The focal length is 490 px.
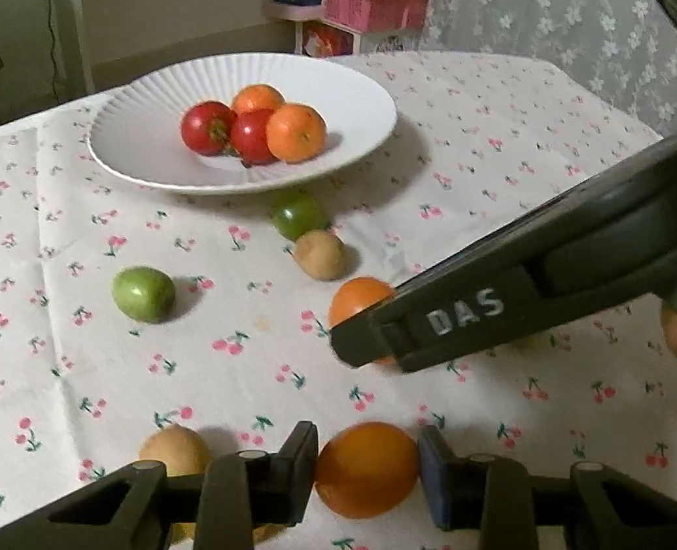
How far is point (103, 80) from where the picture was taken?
1.169 meters

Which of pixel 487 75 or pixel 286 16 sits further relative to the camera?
pixel 286 16

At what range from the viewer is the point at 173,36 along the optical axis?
1.234 meters

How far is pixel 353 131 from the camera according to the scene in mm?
322

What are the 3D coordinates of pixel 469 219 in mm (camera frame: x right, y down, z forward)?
(84, -37, 305)

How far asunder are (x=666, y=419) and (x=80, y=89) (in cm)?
108.7

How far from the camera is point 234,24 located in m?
1.333

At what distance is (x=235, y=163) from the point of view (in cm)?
32.5

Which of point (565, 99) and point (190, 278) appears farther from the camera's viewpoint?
point (565, 99)

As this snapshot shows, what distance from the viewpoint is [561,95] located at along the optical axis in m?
0.489

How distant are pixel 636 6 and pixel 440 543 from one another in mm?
971

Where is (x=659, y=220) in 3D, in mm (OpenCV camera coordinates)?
(61, -12, 78)

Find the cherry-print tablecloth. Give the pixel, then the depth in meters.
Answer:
[22,294], 0.241 meters

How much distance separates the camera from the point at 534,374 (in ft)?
0.723

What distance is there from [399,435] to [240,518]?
2.87 inches

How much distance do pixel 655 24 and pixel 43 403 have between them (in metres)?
1.021

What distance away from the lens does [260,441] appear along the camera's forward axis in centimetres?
19.1

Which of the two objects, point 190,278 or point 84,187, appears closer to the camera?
point 190,278
